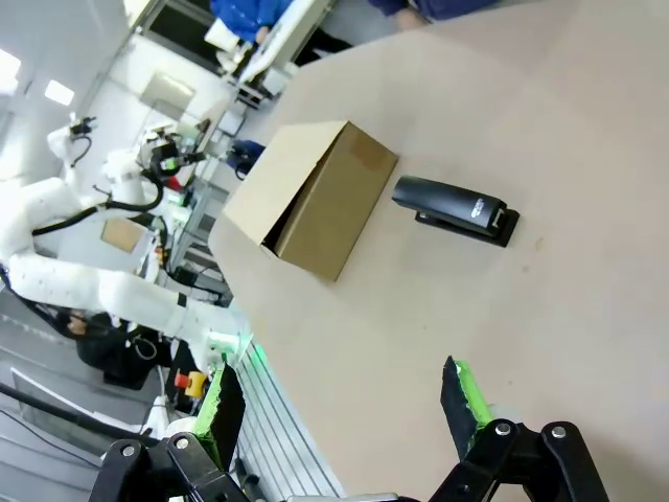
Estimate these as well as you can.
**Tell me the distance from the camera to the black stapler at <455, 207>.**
The estimated depth of the black stapler at <455, 207> from the camera is 31.0 cm.

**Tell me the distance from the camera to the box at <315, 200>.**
The estimated depth of the box at <315, 200> from the camera is 44.0 cm.

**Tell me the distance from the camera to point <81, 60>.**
The estimated depth of point <81, 60> from the camera is 336.9 cm.

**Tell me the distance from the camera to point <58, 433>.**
The estimated depth of point <58, 433> from the camera is 244.5 cm.

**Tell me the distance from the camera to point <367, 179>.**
The estimated depth of point <367, 179> from the camera is 46.3 cm.

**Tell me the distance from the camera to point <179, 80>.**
The estimated depth of point <179, 80> from the camera is 511.6 cm.

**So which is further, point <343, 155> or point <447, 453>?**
Between point <447, 453> and point <343, 155>, the one that lies farther from the camera is point <343, 155>.

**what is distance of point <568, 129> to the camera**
The range from the camera to point <568, 129> is 28.0 cm.

